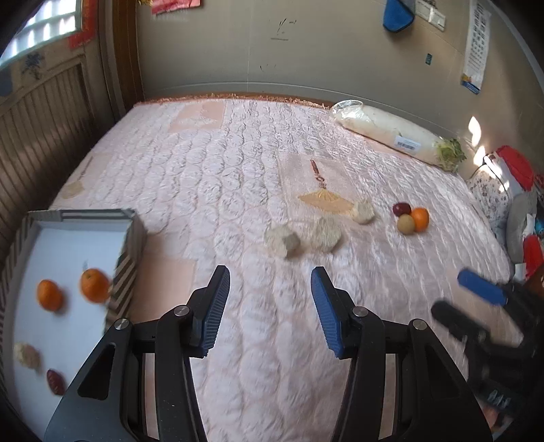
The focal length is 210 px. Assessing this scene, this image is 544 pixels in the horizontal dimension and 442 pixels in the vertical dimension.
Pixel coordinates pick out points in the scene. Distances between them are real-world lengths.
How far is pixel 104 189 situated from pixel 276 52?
606mm

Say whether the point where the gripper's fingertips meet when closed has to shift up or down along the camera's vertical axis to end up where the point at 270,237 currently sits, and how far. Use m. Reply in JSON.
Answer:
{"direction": "up", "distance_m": 0.021}

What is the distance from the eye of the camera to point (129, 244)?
0.151m

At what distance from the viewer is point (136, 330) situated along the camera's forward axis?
0.065 m

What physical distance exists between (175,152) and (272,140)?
156mm

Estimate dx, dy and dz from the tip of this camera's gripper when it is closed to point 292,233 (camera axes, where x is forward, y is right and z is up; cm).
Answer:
(5.5, 2.2, 2.5)

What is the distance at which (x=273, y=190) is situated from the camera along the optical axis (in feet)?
0.824

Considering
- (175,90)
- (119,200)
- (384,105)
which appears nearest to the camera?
(119,200)

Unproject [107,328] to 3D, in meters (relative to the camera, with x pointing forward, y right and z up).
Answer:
(0.103, -0.116, -0.077)

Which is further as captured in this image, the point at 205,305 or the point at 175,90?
the point at 175,90

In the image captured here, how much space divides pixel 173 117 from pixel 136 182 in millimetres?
202

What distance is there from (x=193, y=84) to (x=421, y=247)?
0.744 m

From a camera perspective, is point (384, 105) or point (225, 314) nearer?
point (225, 314)

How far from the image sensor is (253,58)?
507 millimetres

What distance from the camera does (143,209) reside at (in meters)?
0.213

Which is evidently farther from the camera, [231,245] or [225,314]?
[231,245]

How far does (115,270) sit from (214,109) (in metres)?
0.377

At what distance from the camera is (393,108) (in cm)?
62.9

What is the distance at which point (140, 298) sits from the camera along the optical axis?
152 millimetres

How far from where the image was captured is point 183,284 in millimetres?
167

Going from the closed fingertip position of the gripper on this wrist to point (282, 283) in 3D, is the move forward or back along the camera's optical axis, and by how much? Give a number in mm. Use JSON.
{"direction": "forward", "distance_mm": 48}

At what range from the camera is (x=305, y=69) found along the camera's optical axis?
540 millimetres

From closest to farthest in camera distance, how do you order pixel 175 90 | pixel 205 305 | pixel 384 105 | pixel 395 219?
pixel 205 305
pixel 395 219
pixel 175 90
pixel 384 105

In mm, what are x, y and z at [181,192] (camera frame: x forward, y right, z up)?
(235, -106, 35)

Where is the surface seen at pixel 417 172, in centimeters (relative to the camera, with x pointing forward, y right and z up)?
(32.2, 28.6, 9.6)

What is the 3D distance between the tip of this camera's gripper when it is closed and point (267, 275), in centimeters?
5.3

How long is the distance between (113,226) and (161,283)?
0.088m
